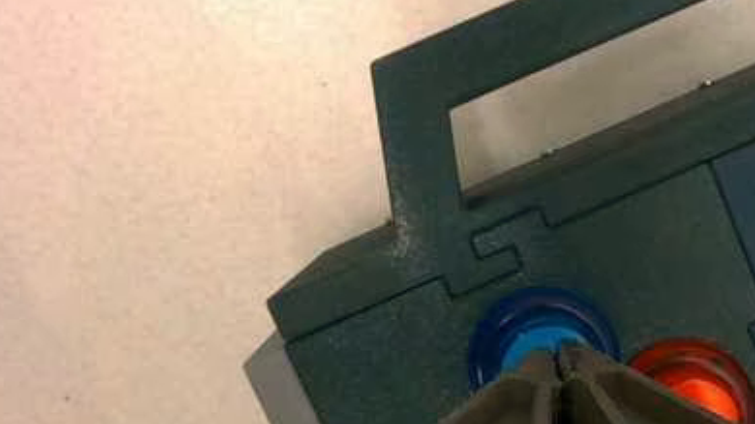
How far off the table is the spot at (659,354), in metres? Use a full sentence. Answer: Measured up from the table, the spot at (659,354) is at 0.090m.
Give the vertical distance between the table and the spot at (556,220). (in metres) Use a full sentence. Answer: The spot at (556,220) is 0.088m above the table.
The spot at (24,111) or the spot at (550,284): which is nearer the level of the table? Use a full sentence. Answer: Of the spot at (24,111) and the spot at (550,284), the spot at (24,111) is lower.
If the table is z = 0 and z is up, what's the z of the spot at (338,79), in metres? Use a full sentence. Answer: Measured up from the table, the spot at (338,79) is at 0.000m.
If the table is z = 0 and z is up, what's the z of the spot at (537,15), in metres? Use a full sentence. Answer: The spot at (537,15) is 0.086m above the table.
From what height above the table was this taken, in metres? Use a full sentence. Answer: The camera is 0.263m above the table.
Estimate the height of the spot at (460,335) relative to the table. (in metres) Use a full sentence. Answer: The spot at (460,335) is 0.088m above the table.
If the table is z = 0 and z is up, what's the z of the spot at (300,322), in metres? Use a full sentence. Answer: The spot at (300,322) is 0.087m above the table.
